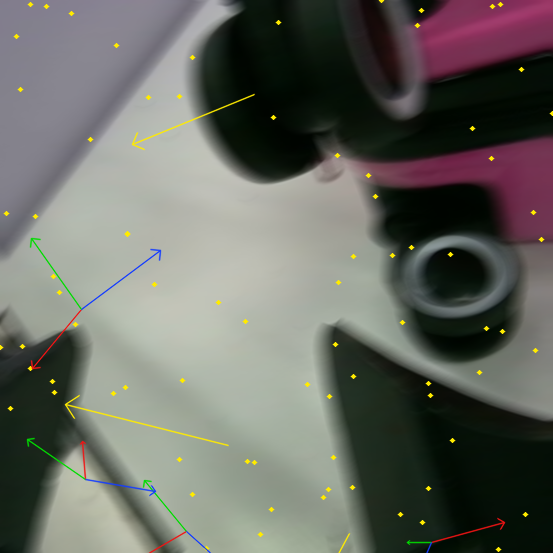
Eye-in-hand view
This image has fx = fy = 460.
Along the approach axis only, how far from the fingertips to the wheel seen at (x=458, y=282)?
approximately 1.9 inches

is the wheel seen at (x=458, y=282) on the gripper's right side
yes

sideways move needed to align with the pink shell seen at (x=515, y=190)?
5.8 inches to the right

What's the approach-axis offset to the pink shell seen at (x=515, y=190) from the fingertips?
approximately 3.4 inches

